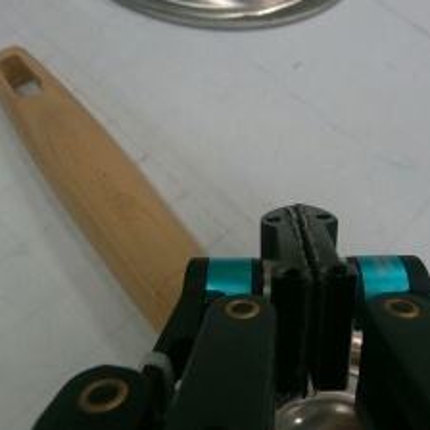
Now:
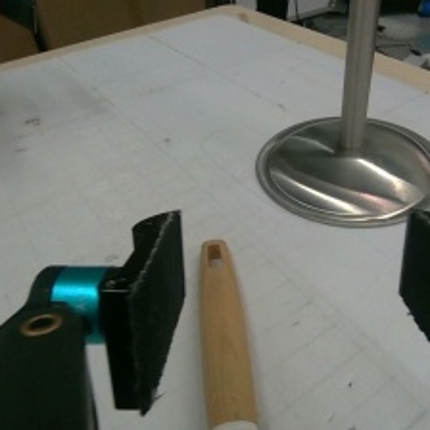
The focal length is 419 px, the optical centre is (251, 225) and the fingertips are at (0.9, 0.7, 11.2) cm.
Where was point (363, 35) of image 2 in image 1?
out of view
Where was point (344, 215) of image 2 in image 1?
[206, 9]
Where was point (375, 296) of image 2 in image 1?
[250, 144]
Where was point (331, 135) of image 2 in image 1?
out of view
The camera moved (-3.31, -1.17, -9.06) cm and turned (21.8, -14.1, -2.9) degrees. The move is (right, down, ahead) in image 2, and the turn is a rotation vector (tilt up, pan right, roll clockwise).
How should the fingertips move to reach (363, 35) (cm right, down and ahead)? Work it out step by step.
In image 1: out of view, so can't triangulate
Depth ~ 25.9 cm
Right of the camera ~ 7.0 cm
Down from the camera ~ -11.9 cm
From the fingertips = (right, down, depth) - fingertips = (7.0, -11.9, 25.9) - (0.9, 0.7, 11.2) = (6.1, -12.6, 14.7) cm
Would closing now pinch that exact spot? no
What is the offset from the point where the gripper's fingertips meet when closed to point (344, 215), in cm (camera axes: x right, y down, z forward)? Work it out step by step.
In image 1: (206, 9)
Lens distortion: small
With the camera's turn undone = (206, 9) rotated by (-21.8, 14.1, 2.9) degrees = (316, 185)
Disparity in y = 185 - 215 = -30 px
Pixels from centre = 185 - 225 = -40 px
Depth = (focal length * move down - pixels from centre * move ahead) / disparity = (419 * (-1.17) - (-40) * (-9.06)) / (-30) = (-490.23 - 362.4) / (-30) = -852.63 / (-30) = 28.4 cm
Right of the camera = (x - centre x) * depth / focal length = (344 - 251) * 28.4 / 419 = 6.3 cm
Down from the camera = (y - centre y) * depth / focal length = (215 - 225) * 28.4 / 419 = -0.7 cm
From the fingertips = (right, down, depth) - fingertips = (6.3, -0.7, 28.4) - (0.9, 0.7, 11.2) = (5.4, -1.4, 17.2) cm
Would closing now pinch that exact spot? no
